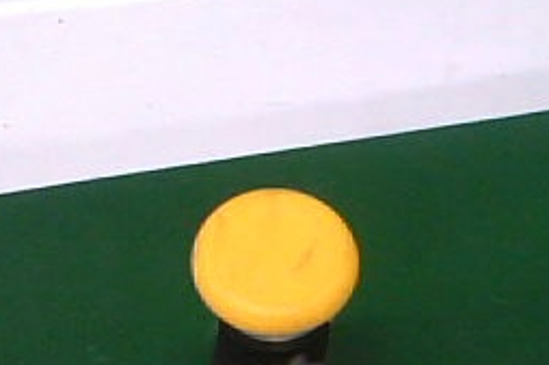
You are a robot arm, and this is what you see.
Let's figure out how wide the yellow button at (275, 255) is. 3.6 centimetres
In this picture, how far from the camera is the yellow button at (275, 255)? 23.6 centimetres
